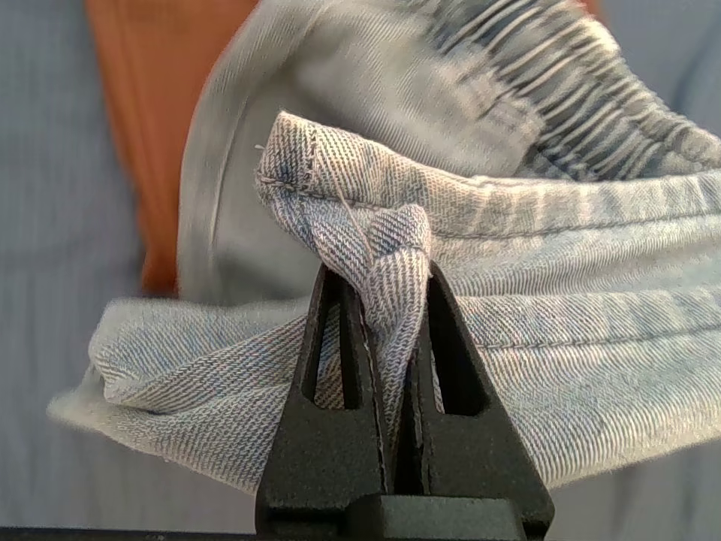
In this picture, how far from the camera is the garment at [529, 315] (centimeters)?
That's 14.6 centimetres.
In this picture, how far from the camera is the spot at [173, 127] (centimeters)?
That's 23.7 centimetres.
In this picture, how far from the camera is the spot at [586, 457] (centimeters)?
That's 13.0 centimetres.
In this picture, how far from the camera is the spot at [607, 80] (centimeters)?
That's 23.4 centimetres.
